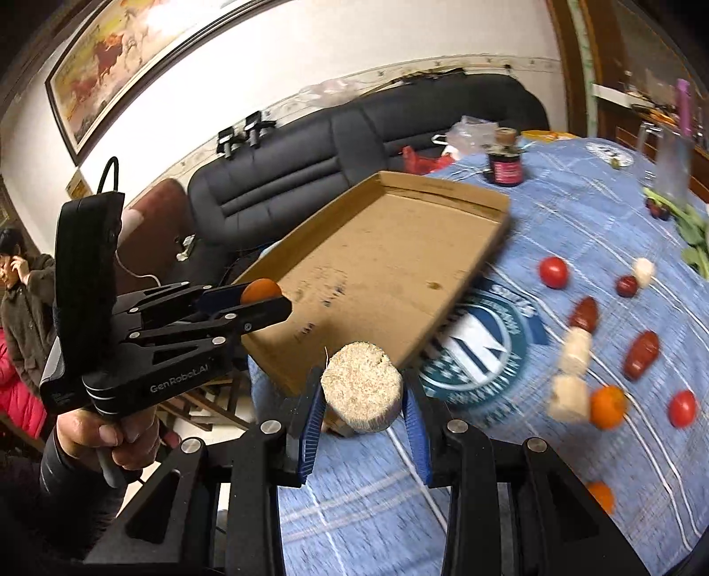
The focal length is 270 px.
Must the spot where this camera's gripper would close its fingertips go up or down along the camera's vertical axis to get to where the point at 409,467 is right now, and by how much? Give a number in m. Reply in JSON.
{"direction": "down", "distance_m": 0.073}

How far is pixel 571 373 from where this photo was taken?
154 millimetres

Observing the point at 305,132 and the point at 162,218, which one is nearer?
the point at 305,132

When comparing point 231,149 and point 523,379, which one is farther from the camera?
point 231,149

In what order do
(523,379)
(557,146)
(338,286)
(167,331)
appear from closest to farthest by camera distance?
(167,331) < (523,379) < (338,286) < (557,146)

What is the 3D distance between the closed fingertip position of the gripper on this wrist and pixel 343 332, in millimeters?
117

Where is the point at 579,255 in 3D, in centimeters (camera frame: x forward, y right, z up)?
(22.6, 23.9, 5.4)

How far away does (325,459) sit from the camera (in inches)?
6.86

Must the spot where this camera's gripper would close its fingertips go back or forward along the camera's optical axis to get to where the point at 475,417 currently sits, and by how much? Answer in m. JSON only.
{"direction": "forward", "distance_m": 0.041}

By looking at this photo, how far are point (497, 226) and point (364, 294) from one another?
151 millimetres

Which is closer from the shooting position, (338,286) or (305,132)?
(338,286)

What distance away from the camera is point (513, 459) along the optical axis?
6.0 cm

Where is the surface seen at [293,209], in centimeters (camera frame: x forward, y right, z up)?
(111.9, -29.9, 41.8)

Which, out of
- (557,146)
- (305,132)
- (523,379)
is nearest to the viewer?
(523,379)

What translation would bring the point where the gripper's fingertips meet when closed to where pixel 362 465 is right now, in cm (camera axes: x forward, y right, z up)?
(3.8, -0.1, -7.6)

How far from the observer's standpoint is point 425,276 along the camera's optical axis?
26.4 centimetres

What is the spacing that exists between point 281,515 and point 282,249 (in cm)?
27.9

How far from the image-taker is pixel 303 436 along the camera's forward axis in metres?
0.072

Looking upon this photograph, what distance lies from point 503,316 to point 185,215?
1.591 metres

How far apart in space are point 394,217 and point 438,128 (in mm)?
928

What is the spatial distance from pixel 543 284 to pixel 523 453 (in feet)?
0.711

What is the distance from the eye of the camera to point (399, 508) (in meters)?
0.140

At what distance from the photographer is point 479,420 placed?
0.550ft

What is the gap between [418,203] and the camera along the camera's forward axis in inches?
14.08

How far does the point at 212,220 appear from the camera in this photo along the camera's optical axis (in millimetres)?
1155

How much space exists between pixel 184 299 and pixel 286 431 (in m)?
0.147

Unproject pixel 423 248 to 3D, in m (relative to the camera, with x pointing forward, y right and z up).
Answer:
(0.293, 0.068, 0.062)
